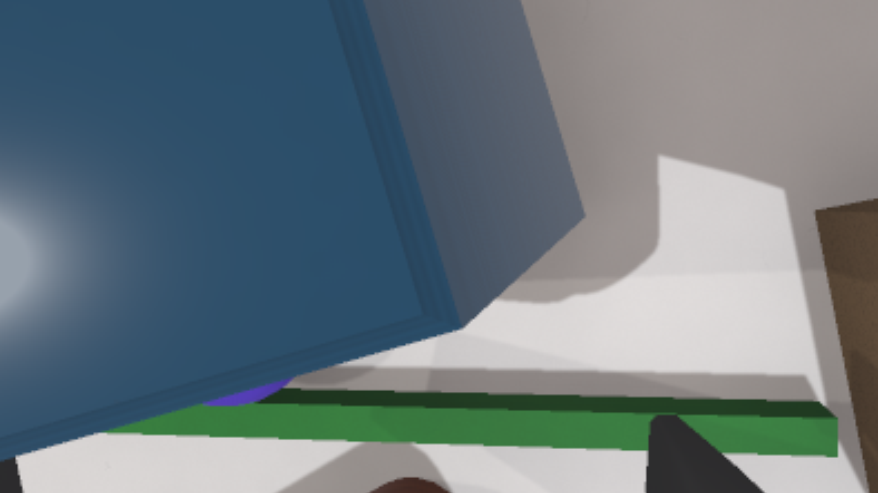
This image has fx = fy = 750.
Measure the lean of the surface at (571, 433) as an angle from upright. 90°
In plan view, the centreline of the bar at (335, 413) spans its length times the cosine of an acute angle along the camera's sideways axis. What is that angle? 1°
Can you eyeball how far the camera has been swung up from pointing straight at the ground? 13°
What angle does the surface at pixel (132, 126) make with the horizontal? 0°
